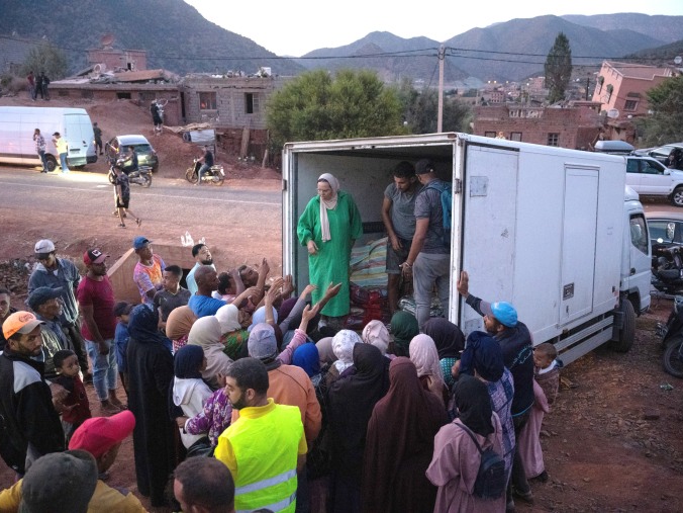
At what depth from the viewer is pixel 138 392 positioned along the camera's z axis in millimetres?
4204

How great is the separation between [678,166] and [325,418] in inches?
860

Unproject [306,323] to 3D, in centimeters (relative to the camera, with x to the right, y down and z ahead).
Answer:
(-29, 55, 478)

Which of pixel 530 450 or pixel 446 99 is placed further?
pixel 446 99

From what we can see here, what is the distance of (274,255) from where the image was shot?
39.1 feet

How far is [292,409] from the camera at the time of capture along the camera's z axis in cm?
307

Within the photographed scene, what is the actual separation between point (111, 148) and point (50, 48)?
4115 cm

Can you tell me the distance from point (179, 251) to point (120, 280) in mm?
1157

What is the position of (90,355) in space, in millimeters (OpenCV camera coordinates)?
(-2551, 1006, 5923)

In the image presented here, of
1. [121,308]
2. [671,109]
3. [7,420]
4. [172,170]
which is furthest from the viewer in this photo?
[671,109]

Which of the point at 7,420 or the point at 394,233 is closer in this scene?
the point at 7,420

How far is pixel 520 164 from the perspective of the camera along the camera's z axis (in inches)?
204

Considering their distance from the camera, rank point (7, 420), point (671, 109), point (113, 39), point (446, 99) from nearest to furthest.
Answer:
point (7, 420) < point (671, 109) < point (446, 99) < point (113, 39)

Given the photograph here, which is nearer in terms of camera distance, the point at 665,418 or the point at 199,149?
the point at 665,418

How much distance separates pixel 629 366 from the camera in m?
7.80

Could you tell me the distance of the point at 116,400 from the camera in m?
6.07

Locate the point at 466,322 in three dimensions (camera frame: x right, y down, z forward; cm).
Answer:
(102, 54, 474)

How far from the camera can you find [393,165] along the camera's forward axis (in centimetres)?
694

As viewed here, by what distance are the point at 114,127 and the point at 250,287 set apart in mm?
28050

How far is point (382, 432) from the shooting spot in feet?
11.2

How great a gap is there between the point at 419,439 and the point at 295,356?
1.09 metres

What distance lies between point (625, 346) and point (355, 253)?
14.1 feet

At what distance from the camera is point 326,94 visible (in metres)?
28.0
